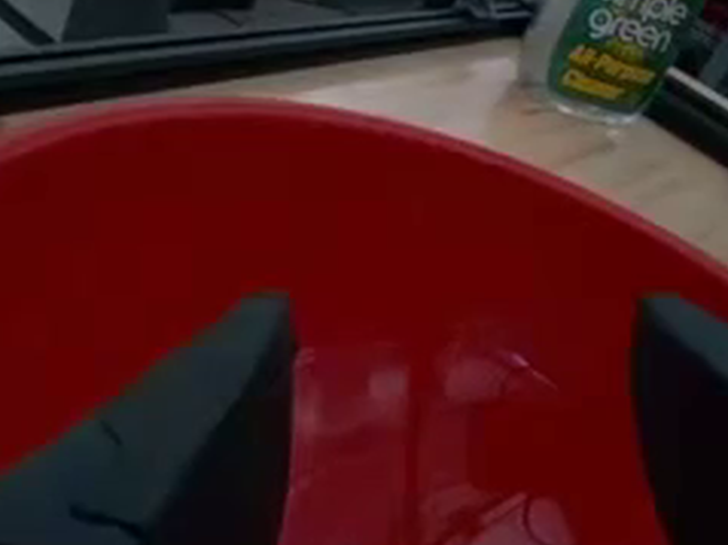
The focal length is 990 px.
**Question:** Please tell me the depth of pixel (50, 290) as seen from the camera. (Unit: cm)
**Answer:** Approximately 20.9 cm.

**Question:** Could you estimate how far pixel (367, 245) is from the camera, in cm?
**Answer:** Approximately 26.6 cm.

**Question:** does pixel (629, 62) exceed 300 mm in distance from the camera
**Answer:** Yes.

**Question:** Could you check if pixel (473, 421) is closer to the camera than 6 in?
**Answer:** No.

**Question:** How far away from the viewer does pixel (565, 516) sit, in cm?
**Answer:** Approximately 26.1 cm.

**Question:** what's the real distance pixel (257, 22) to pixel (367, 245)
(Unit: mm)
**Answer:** Approximately 325 mm.

